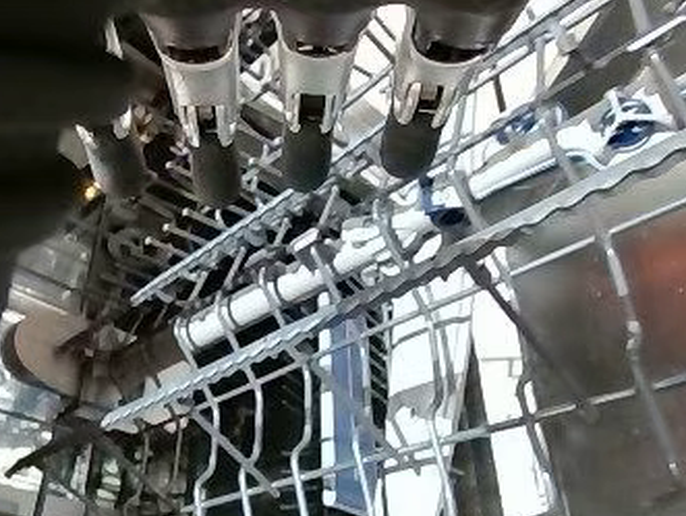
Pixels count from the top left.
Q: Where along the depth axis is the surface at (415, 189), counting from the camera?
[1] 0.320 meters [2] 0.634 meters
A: 1
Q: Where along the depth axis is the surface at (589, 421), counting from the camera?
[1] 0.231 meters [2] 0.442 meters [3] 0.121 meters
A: 1
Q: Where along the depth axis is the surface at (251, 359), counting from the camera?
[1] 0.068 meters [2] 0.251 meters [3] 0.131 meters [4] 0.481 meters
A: 2
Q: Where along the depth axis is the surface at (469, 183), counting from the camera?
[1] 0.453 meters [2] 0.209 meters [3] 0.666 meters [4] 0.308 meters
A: 4
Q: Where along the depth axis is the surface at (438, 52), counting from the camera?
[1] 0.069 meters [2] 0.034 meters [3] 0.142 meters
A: 3
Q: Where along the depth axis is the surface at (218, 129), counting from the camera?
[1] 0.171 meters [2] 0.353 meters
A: 1
